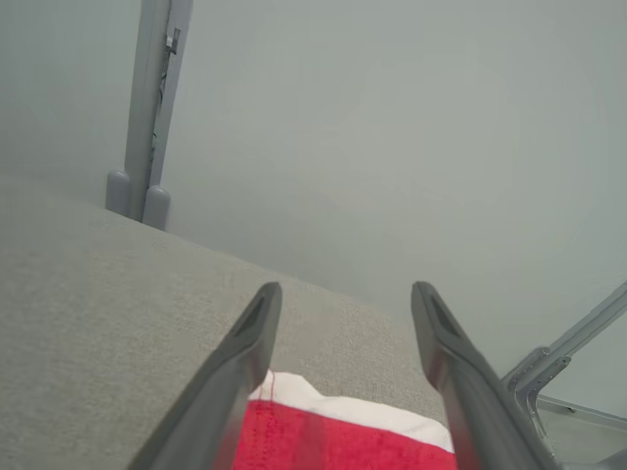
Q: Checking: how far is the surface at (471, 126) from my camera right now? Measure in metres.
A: It's about 0.530 m away.
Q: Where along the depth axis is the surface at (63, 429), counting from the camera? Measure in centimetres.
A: About 16.4 cm.
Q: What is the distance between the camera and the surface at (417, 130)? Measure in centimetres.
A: 54.3 cm or so.
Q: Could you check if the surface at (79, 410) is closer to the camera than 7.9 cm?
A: No.
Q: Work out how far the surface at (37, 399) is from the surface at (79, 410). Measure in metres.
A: Somewhere around 0.022 m.
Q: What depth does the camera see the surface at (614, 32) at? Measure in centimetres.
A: That's 44.4 cm.
